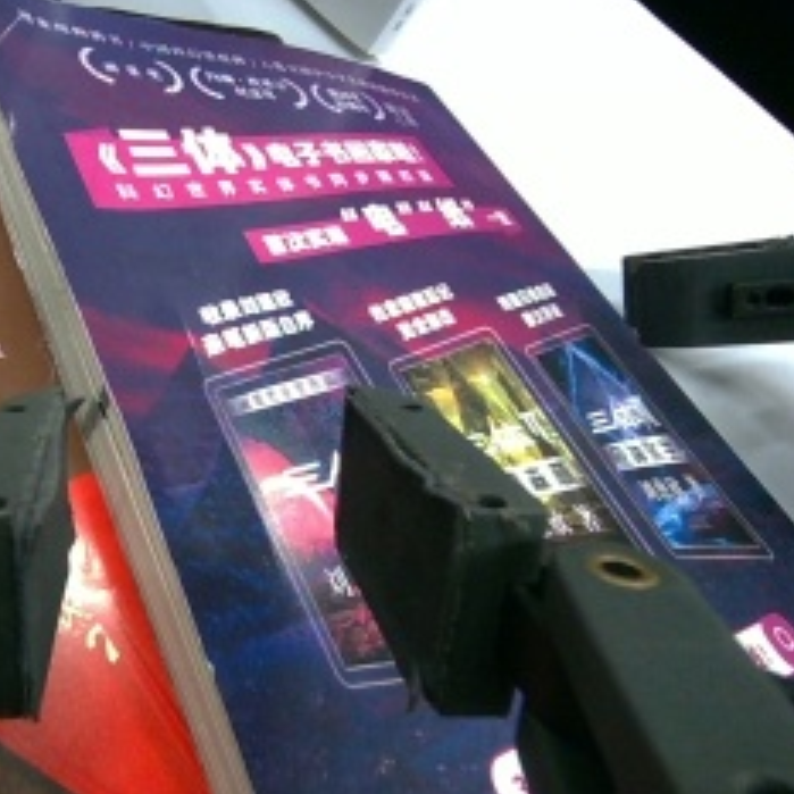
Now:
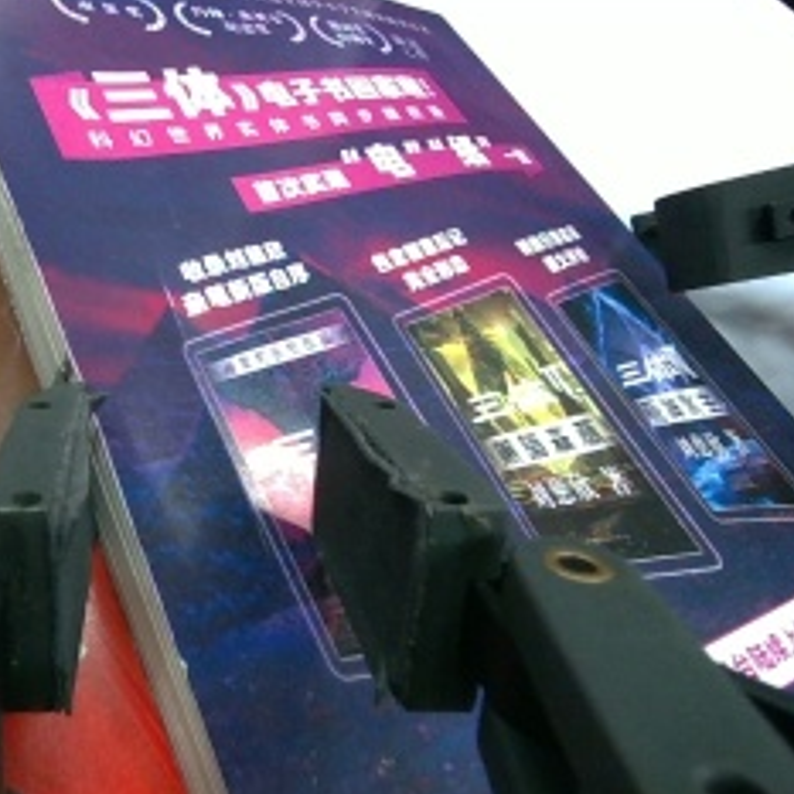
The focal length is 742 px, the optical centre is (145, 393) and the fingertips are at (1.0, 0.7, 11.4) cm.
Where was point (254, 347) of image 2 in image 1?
[266, 385]
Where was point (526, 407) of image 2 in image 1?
[507, 448]
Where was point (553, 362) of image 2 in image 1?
[531, 409]
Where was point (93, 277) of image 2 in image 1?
[124, 318]
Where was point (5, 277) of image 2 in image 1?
[40, 315]
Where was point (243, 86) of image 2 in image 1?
[253, 147]
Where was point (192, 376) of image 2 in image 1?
[212, 410]
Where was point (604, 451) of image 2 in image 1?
[577, 491]
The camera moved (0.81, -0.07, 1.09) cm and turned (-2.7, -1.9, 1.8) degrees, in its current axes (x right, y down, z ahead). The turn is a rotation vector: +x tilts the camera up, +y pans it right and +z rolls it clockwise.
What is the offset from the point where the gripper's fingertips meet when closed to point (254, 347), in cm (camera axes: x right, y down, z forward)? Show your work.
Match in image 1: (266, 385)
Lens distortion: small
Corrected for the turn = (266, 385) rotated by (2.7, 1.9, -1.8) degrees = (291, 346)
Parallax in x = 291 − 254 = 37 px
Pixels from centre = 291 − 145 = 146 px
Depth = (focal length × move right − pixels from centre × move ahead) / parallax = (742 × 0.81 − 146 × 1.09) / 37 = (601.02 − 159.14) / 37 = 441.88 / 37 = 11.9 cm
Right of the camera = (x − centre x) × depth / focal length = (254 − 145) × 11.9 / 742 = 1.7 cm
Down from the camera = (y − centre y) × depth / focal length = (347 − 393) × 11.9 / 742 = -0.7 cm
From the fingertips = (right, down, depth) − fingertips = (1.7, -0.7, 11.9) − (1.0, 0.7, 11.4) = (0.7, -1.4, 0.5) cm
Would closing now pinch that exact spot? maybe
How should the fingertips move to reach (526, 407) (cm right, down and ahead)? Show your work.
Match in image 1: (507, 448)
Lens distortion: small, but the parallax is too slight for a reliable depth
Depth by eye ≈ 13.3 cm
Right of the camera = (x − centre x) × depth / focal length = (526 − 145) × 13.3 / 742 = 6.8 cm
Down from the camera = (y − centre y) × depth / focal length = (407 − 393) × 13.3 / 742 = 0.3 cm
From the fingertips = (right, down, depth) − fingertips = (6.8, 0.3, 13.3) − (1.0, 0.7, 11.4) = (5.8, -0.4, 1.9) cm
Would closing now pinch that exact spot? no
